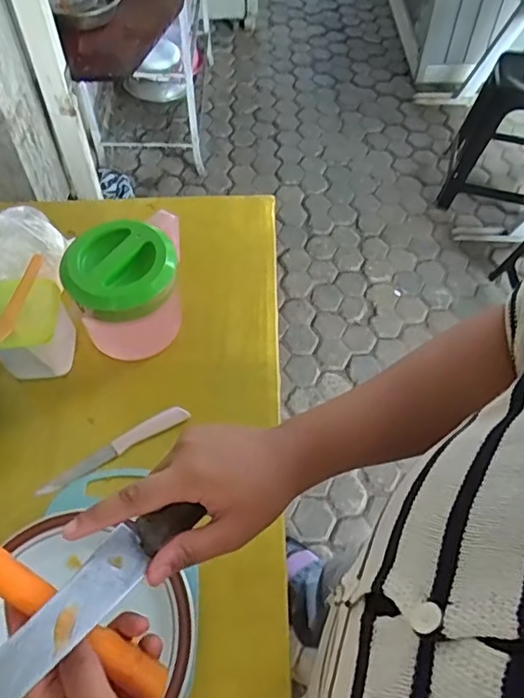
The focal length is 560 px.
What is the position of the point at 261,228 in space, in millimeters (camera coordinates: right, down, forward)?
(-1, -196, 892)

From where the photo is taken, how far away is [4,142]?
3.527ft

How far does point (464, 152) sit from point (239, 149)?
0.82m

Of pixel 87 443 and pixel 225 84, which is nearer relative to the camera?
pixel 87 443

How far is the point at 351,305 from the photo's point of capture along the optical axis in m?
1.74

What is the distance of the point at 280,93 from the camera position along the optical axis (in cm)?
225.2

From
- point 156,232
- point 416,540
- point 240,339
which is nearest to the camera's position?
point 416,540

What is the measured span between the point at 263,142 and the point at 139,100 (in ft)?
1.61

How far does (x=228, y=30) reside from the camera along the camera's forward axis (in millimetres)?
2378

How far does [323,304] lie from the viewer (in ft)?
5.72

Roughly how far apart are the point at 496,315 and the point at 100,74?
3.756 ft

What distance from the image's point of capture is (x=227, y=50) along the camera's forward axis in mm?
2356

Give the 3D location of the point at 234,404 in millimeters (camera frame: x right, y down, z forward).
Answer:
(-36, 70, 746)

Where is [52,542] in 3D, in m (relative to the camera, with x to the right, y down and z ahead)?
(-0.216, 0.198, 0.605)

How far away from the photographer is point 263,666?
60.3cm

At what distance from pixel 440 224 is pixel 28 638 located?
185.6 cm

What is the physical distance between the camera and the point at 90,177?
53.72 inches

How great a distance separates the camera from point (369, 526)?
4.540 feet

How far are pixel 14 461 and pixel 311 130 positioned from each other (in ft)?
5.91

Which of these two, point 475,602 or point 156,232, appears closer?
point 475,602

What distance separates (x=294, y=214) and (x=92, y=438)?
54.34 inches

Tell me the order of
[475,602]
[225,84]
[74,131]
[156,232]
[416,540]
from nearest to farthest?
[475,602]
[416,540]
[156,232]
[74,131]
[225,84]
